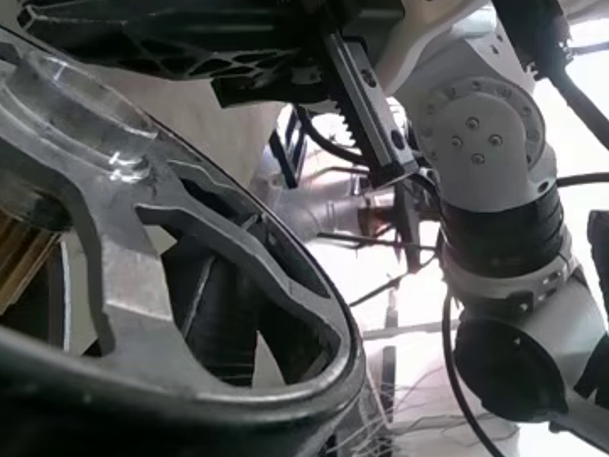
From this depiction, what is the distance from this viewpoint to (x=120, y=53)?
161 mm

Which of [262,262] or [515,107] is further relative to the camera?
[515,107]

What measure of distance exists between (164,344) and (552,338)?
0.273m

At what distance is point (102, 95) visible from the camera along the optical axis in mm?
89

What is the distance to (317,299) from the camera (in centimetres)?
9.5

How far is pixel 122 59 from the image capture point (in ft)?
0.542

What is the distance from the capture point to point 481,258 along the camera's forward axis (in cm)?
30.0

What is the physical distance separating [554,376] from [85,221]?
0.276m

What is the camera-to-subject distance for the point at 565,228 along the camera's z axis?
302mm

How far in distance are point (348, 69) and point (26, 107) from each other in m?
0.106

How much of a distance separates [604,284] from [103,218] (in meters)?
0.075

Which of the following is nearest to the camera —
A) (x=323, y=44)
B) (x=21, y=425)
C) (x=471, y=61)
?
(x=21, y=425)

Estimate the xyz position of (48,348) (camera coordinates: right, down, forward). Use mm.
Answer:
(-20, 9, 56)

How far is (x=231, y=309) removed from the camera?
0.094m

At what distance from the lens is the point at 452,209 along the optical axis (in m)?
0.289

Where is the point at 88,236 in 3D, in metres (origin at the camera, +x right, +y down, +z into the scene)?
(-0.023, 0.001, 0.075)

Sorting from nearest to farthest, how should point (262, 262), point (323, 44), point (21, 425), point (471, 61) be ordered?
1. point (21, 425)
2. point (262, 262)
3. point (323, 44)
4. point (471, 61)

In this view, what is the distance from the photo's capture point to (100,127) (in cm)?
8.7

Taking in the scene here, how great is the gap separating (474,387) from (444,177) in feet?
0.394

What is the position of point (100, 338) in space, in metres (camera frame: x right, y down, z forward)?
(-0.019, 0.010, 0.066)

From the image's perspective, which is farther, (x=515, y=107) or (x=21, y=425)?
(x=515, y=107)

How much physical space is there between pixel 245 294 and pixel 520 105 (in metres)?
0.186
